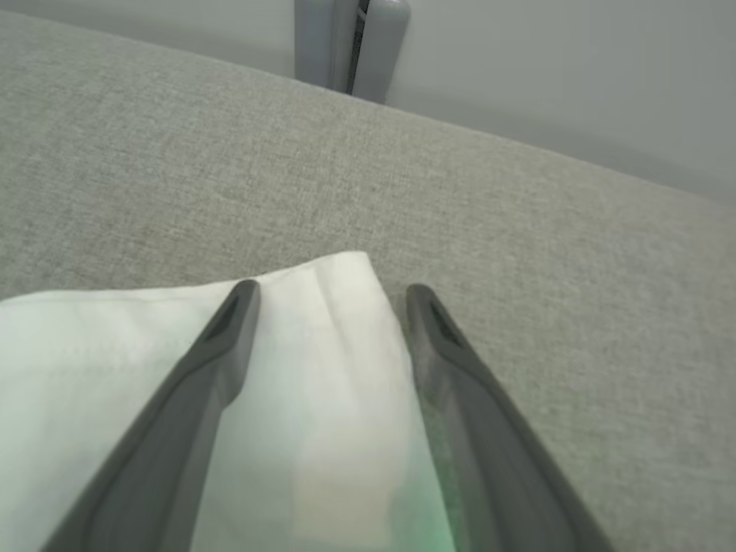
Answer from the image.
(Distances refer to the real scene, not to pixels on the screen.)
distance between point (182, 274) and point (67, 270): 1.1 inches
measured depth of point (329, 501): 3.2 inches
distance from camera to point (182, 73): 5.1 inches
